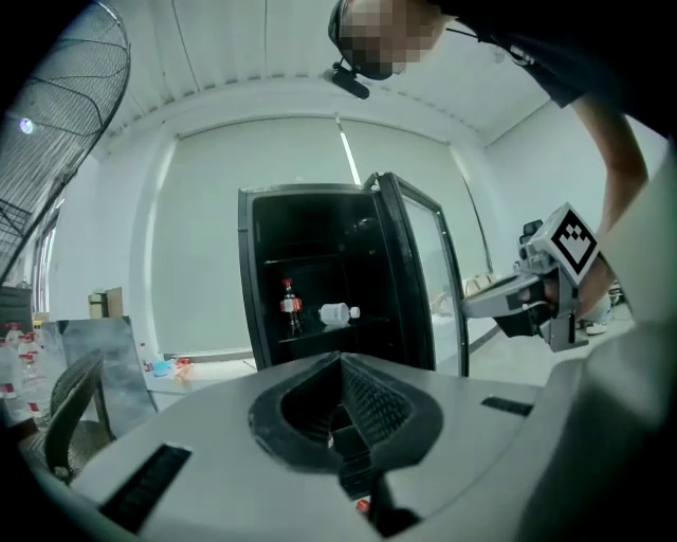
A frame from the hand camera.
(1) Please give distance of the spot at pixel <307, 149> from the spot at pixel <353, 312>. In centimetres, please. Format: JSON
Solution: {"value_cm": 150.2}
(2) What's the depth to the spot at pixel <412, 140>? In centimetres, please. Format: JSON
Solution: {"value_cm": 157.3}
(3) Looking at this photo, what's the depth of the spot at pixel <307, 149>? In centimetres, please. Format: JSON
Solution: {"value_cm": 122.7}
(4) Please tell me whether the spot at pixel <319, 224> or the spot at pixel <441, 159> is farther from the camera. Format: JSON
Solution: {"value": "spot at pixel <441, 159>"}
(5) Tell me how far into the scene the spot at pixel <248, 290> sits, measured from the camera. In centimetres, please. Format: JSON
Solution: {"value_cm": 30.4}
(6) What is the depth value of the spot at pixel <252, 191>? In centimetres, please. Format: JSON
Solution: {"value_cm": 33.9}
